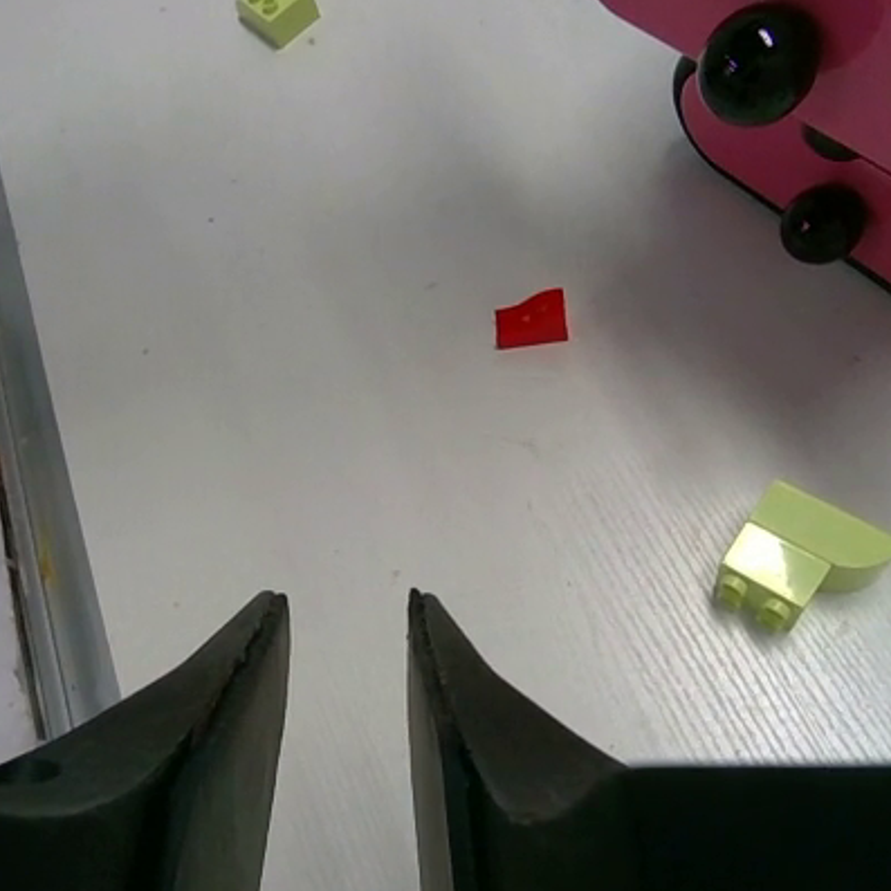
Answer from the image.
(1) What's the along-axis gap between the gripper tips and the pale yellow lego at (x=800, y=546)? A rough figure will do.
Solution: 10cm
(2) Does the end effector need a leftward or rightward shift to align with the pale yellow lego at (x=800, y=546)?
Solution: Right
